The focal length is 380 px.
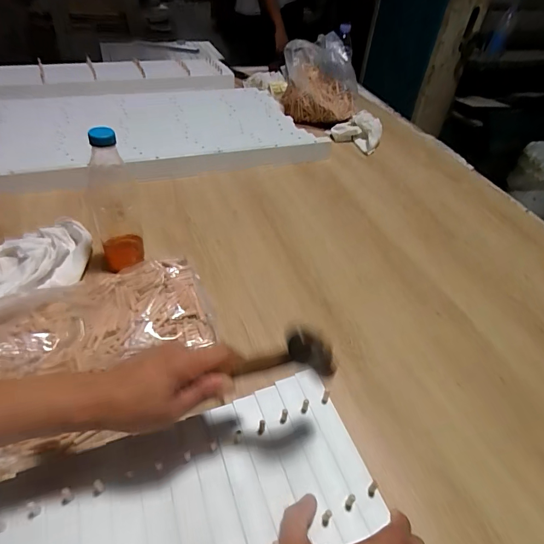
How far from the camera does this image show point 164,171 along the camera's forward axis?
794 mm

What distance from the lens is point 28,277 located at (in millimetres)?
519

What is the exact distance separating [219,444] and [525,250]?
0.644 metres

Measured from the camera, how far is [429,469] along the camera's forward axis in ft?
1.375

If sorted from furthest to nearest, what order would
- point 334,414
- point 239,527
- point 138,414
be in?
point 334,414
point 239,527
point 138,414

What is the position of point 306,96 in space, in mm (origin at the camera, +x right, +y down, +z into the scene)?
(88, -445, 973)

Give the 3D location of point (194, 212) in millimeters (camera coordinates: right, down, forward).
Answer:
(-142, -109, 707)

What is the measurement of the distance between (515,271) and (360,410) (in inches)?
16.03

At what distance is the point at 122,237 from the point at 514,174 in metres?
2.099

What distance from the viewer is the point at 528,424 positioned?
463 millimetres

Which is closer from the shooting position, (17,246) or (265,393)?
(265,393)

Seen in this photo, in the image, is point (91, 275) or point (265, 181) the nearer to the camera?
point (91, 275)

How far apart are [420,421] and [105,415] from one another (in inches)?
13.94

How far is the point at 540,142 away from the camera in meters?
2.050

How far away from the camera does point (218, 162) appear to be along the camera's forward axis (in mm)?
823

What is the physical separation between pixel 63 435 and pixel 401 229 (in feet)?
2.054

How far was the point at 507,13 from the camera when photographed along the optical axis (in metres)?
1.619

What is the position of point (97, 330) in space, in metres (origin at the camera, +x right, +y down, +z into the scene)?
(-0.231, 0.077, 0.510)

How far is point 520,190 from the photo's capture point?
2045 millimetres

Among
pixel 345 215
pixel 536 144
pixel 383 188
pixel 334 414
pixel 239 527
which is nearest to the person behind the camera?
pixel 239 527

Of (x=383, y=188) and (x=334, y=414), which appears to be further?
(x=383, y=188)

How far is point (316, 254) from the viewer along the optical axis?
0.665m

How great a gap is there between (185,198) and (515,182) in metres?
1.993
